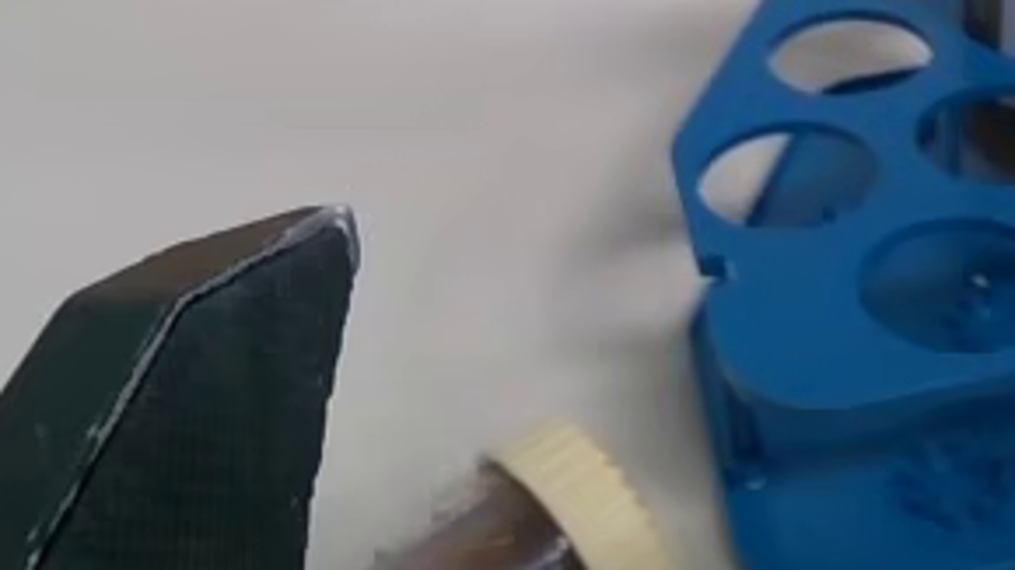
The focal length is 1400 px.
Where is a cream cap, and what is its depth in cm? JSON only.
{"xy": [593, 533], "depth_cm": 18.2}
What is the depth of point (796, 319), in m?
0.191
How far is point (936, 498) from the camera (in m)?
0.214
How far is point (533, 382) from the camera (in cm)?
24.7
